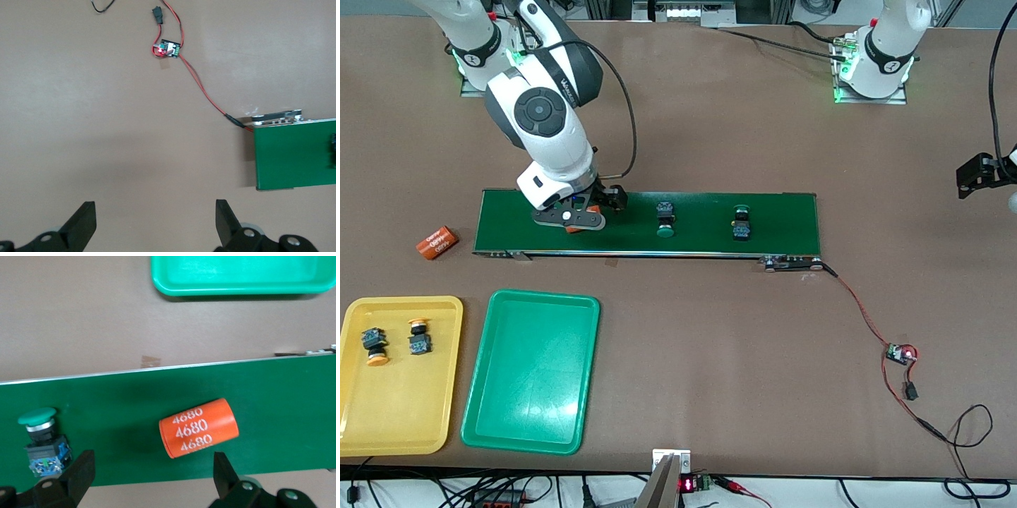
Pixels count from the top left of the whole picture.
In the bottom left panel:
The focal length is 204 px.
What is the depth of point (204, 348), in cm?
30.8
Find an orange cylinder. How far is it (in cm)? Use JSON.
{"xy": [199, 428], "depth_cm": 22.3}
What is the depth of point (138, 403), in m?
0.250
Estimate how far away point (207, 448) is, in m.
0.259
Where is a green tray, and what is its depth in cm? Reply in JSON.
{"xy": [238, 279], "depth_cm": 28.9}
